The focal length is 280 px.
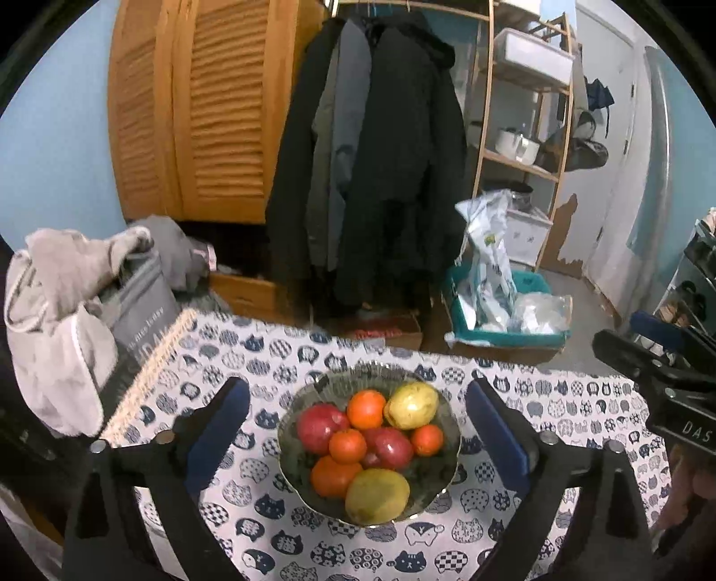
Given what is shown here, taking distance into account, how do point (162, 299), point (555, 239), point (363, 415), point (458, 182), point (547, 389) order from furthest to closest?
point (555, 239), point (458, 182), point (162, 299), point (547, 389), point (363, 415)

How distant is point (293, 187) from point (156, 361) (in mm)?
467

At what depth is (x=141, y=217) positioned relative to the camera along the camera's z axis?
0.765 m

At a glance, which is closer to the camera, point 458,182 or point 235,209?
point 458,182

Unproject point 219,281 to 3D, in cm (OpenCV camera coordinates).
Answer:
(-48.4, -7.2, 88.6)

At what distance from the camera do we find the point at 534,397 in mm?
412

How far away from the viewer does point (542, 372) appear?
1.438 ft

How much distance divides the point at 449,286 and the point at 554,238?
1.384 metres

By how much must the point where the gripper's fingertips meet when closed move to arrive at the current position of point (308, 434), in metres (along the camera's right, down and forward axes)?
(-0.061, 0.136, 0.191)

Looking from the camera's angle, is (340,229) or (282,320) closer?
(340,229)

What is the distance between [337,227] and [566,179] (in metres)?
1.590

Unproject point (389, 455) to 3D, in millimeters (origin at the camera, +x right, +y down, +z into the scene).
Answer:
(41, 187, 297)

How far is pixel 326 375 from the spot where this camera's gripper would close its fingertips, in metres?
0.325

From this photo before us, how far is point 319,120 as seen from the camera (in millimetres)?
485

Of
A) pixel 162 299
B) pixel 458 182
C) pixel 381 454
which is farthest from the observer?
pixel 458 182

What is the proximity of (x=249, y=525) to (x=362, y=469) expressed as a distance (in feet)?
0.558

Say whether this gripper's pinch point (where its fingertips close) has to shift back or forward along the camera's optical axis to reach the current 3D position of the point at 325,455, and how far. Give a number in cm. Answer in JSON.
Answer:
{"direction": "forward", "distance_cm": 18.8}

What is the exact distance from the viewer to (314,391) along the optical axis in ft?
1.394

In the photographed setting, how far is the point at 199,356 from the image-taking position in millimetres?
435

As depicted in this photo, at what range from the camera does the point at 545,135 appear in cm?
73.7

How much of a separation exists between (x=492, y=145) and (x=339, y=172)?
0.616 metres

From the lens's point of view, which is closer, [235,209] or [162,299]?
[162,299]

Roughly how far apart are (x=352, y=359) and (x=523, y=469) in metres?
0.413

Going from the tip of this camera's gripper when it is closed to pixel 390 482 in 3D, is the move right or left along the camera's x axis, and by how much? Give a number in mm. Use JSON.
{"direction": "right", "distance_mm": 37}

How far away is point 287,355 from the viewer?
46.6 cm

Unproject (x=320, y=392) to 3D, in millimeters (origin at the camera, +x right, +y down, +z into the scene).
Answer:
(-57, 146, 426)

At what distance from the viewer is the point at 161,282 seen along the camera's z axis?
0.480 m
